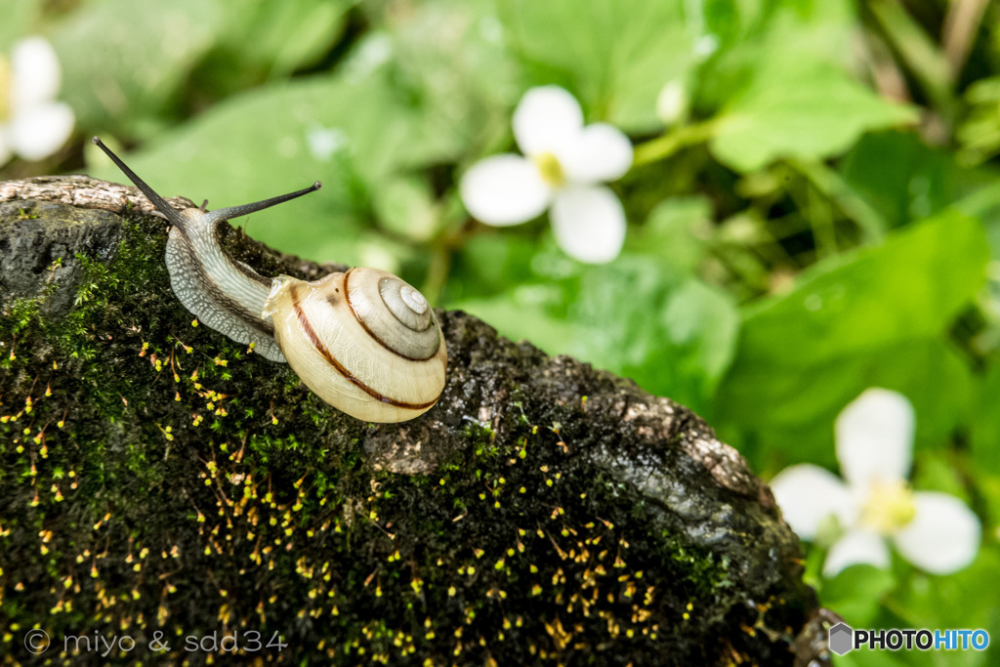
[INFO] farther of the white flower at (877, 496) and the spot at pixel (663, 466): the white flower at (877, 496)
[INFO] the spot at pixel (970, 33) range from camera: 13.5 centimeters
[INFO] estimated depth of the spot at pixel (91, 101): 14.8 centimeters
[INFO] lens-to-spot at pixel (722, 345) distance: 9.6 centimeters
